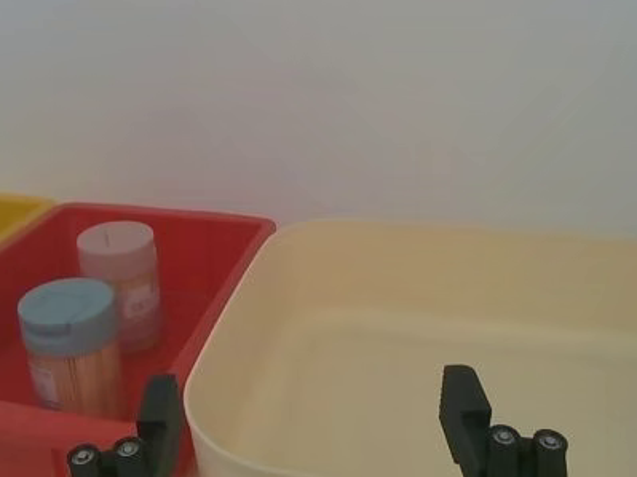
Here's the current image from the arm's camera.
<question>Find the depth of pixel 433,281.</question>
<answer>0.455 m</answer>
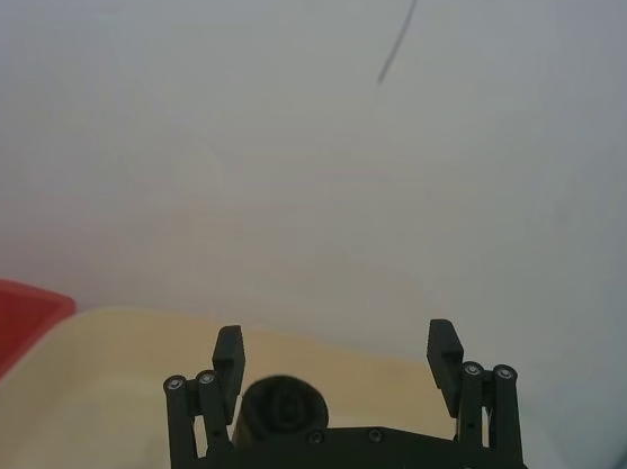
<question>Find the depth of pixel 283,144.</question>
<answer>0.386 m</answer>
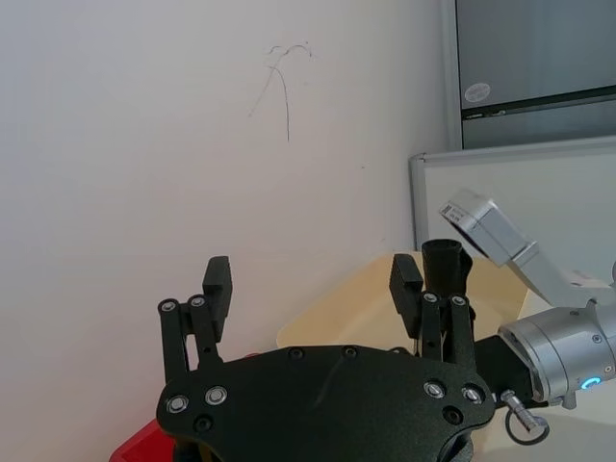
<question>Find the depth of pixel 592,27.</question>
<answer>1.161 m</answer>
